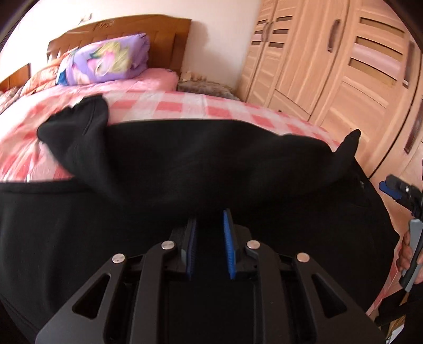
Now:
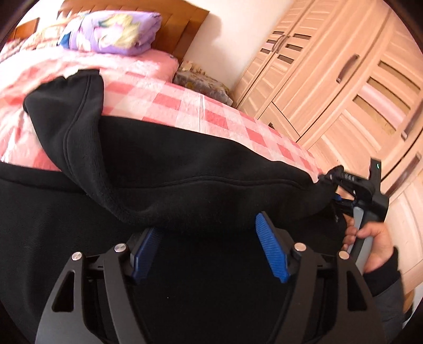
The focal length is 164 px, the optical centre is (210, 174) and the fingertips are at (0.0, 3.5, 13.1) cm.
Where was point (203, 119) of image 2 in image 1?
[206, 114]
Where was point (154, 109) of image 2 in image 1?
[158, 115]
